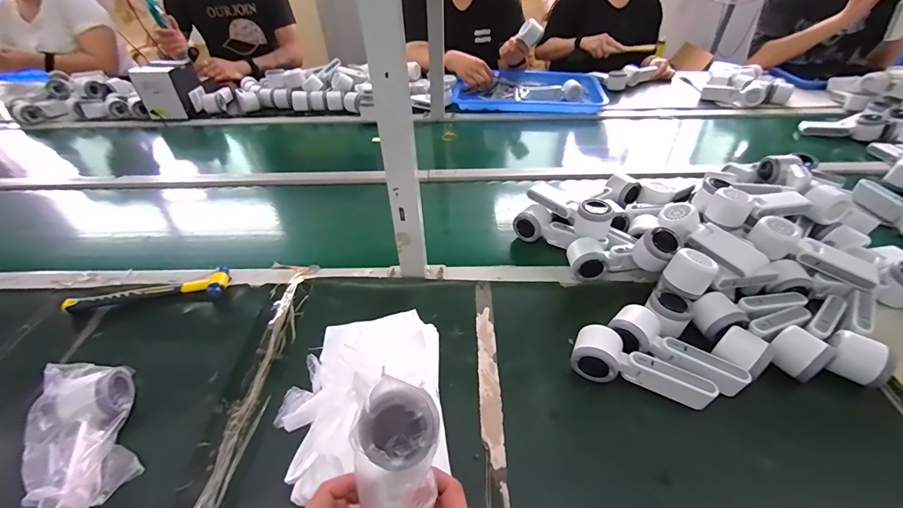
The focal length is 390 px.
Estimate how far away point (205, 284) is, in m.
0.628
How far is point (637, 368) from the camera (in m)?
0.475
